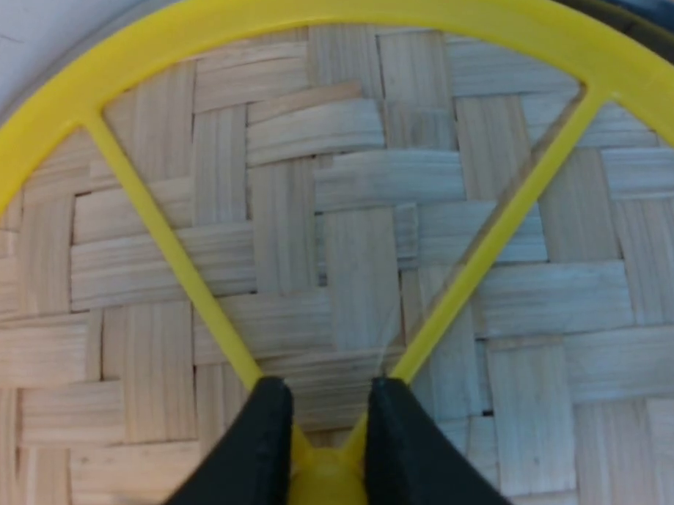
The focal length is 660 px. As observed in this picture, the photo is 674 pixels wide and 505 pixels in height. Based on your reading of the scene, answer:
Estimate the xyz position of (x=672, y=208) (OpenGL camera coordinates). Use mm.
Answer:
(65, 9, -132)

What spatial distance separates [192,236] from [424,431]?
2.59 inches

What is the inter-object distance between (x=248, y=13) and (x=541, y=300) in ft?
0.282

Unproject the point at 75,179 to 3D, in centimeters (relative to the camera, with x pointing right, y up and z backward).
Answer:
(-5.8, 1.6, -14.5)

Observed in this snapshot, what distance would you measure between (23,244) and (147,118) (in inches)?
1.52

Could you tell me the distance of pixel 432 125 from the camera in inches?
5.36

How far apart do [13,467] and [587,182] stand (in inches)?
5.01

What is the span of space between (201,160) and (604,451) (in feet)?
0.319

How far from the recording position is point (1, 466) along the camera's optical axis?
0.132 m

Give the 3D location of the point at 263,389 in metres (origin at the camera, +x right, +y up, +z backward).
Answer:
(-0.012, -0.023, -0.108)

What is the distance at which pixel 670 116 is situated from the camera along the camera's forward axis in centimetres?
13.5

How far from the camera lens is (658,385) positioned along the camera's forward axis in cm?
12.5

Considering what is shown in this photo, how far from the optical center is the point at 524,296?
0.128m

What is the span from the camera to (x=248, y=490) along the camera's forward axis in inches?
3.09

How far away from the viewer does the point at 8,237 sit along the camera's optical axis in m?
0.145

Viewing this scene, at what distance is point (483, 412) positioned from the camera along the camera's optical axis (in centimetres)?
12.4

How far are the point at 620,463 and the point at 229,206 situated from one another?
89 millimetres

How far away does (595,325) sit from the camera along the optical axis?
12.6 centimetres
